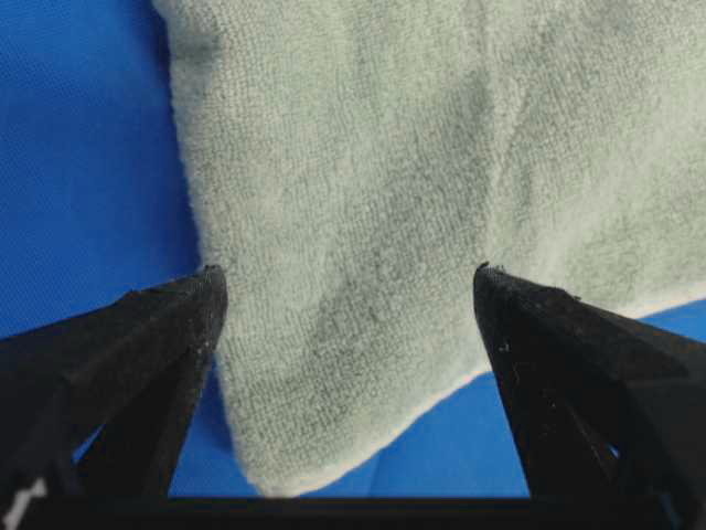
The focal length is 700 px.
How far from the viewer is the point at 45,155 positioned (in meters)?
0.252

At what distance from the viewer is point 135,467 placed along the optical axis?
124 mm

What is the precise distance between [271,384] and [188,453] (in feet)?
0.159

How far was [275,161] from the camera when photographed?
0.261 meters

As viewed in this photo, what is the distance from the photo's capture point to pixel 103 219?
0.257 metres

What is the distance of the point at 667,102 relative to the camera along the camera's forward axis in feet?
0.930

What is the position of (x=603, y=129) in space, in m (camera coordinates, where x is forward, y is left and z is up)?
(0.279, -0.105, 0.052)

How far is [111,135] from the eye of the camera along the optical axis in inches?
10.02

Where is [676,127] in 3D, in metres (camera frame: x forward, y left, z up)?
(0.289, -0.139, 0.055)

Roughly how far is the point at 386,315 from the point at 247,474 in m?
0.079

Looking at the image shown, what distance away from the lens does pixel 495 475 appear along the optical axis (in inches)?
11.81

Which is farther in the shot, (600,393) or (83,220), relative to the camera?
(83,220)

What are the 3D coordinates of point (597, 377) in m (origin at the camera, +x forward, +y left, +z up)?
(0.103, -0.038, -0.017)

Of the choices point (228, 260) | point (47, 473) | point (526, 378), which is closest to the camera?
point (47, 473)

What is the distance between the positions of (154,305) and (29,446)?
0.043 metres

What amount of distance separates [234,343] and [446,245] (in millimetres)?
92

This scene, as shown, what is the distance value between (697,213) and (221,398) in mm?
210

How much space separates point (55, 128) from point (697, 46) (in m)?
0.253

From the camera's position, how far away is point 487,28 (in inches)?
11.00

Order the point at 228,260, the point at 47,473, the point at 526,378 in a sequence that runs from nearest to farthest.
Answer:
the point at 47,473 → the point at 526,378 → the point at 228,260

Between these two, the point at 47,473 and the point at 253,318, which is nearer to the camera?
the point at 47,473

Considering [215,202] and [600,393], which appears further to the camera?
[215,202]

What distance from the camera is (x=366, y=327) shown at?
0.889 ft
